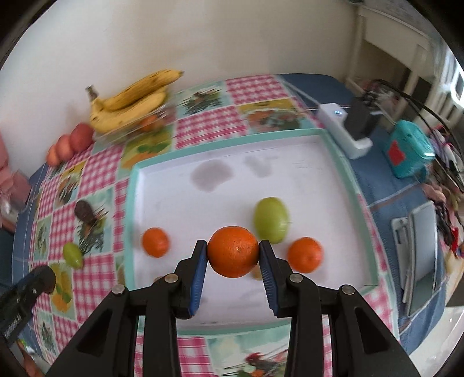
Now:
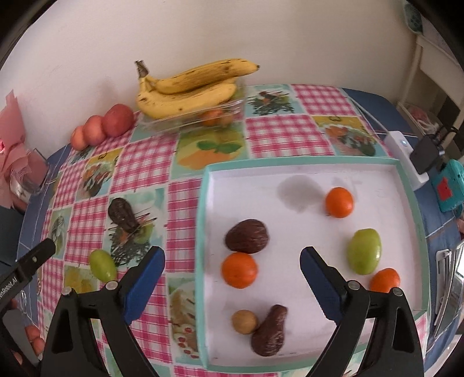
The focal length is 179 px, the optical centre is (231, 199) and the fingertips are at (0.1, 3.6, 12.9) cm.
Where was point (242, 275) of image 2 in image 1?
[155, 246]
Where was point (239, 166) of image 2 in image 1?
[160, 160]
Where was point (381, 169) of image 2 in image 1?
[304, 142]
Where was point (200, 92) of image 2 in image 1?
[136, 104]
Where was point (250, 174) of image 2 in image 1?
[171, 165]
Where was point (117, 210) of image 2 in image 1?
[80, 210]
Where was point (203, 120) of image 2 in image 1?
[140, 127]
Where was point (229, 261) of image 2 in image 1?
[146, 236]
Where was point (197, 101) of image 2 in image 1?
[133, 112]
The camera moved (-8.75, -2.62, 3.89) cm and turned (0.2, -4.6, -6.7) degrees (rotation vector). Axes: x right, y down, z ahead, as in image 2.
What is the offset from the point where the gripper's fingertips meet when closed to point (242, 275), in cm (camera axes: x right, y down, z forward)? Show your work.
Same point in image 1: (155, 246)
Lens distortion: too large to triangulate
Depth ≈ 15.0 cm
Right of the camera ≈ 1.0 cm
Down from the camera ≈ 6.9 cm
Offset = (right, down, depth) - fingertips = (1.0, 6.9, 15.0) - (0.1, 3.6, 12.9) = (0.9, 3.3, 2.1) cm
Would the fingertips close on that exact spot? no
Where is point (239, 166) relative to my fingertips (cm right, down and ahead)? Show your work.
Same point in image 1: (160, 160)
Lens distortion: too large to triangulate
Depth ≈ 20.7 cm
Right of the camera = (x - centre x) × depth / focal length = (239 - 231) × 20.7 / 179 = 0.9 cm
Down from the camera = (y - centre y) × depth / focal length = (166 - 199) × 20.7 / 179 = -3.8 cm
Offset = (right, down, depth) - fingertips = (0.9, -3.8, 20.7) - (0.1, 3.6, 12.9) = (0.8, -7.4, 7.8) cm
Would the fingertips close on that exact spot? no
